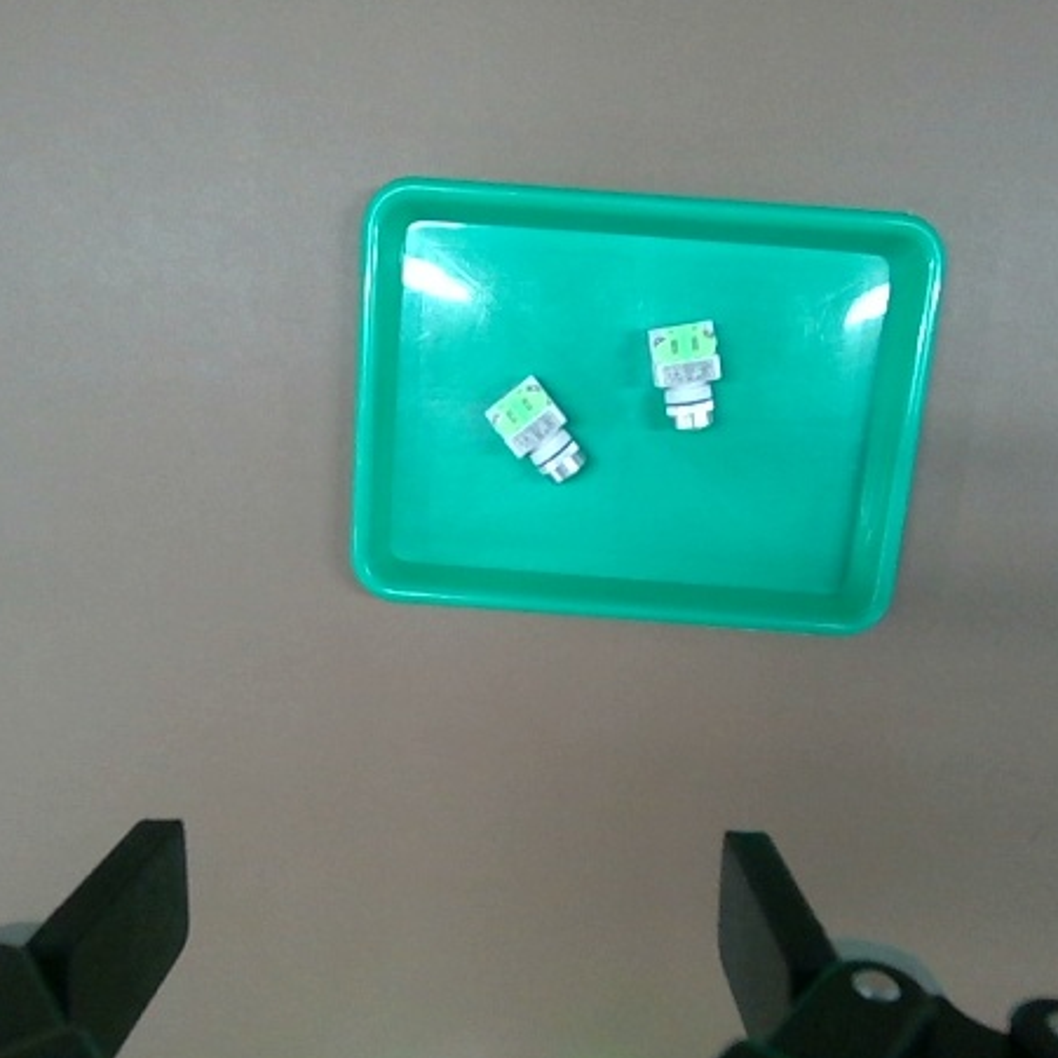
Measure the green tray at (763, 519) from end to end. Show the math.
True span ≈ 33.6 cm
Endpoints: (359, 384), (918, 429)
Span in pixels = √((918 - 359)² + (429 - 384)²) = 561 px
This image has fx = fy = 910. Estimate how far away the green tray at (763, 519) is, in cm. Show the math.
Distance from the camera = focal length × true span / span in pixels = 910 × 33.6 / 561 = 54.5 cm
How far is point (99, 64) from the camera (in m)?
0.533
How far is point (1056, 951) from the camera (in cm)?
64.3
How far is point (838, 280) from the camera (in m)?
0.549
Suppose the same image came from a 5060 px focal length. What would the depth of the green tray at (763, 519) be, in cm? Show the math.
Distance from the camera = focal length × true span / span in pixels = 5060 × 33.6 / 561 = 303.1 cm
